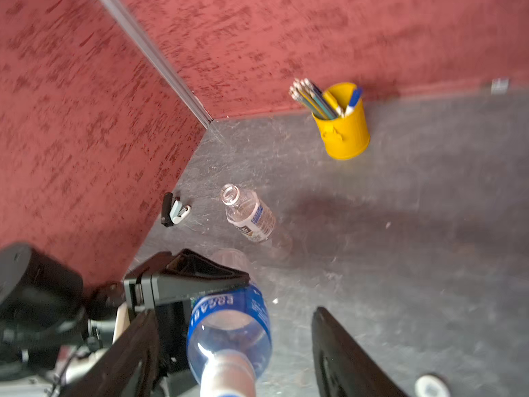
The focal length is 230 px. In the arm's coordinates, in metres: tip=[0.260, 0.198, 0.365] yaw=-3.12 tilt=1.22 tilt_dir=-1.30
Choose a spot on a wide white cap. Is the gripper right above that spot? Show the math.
Wide white cap: at (229, 374)
Where the gripper would land: (373, 373)
Gap right in the image ~ -0.026 m
Gap up in the image ~ -0.013 m
Image right, in the arm's axes = (cos(yaw), sin(yaw)) = (cos(-3.12), sin(-3.12)) = (-1.000, -0.022)
Image up, in the arm's axes = (-sin(yaw), cos(yaw)) = (0.022, -1.000)
Move = gap right * image right + gap up * image up = -0.026 * (-1.000, -0.022) + (-0.013) * (0.022, -1.000) = (0.026, 0.014) m
Target = tip + move = (0.260, 0.198) + (0.026, 0.014) = (0.286, 0.212) m
Distance to move = sqrt(0.026**2 + 0.014**2) = 0.030 m
Lined up (within 0.02 m)? 0.030 >= 0.02, so no
